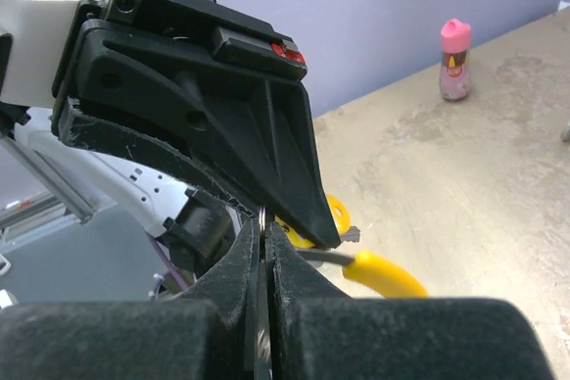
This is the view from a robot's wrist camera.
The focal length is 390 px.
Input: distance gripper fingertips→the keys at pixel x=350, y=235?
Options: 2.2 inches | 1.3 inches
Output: 2.2 inches
